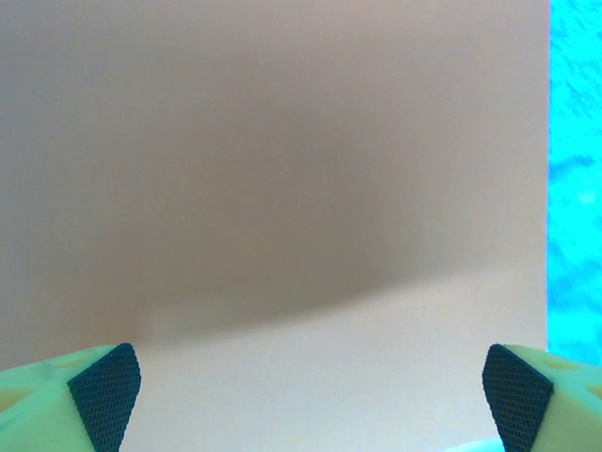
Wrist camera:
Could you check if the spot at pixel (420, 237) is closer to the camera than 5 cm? No
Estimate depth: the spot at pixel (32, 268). Depth: 9.6 cm.
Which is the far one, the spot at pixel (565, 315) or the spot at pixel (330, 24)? The spot at pixel (565, 315) lies farther out.
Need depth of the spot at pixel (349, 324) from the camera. Roughly 12.0 cm.
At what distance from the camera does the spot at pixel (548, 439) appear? Its depth is about 6.9 cm.
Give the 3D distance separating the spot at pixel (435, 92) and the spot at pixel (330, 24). They're about 3.8 cm apart.
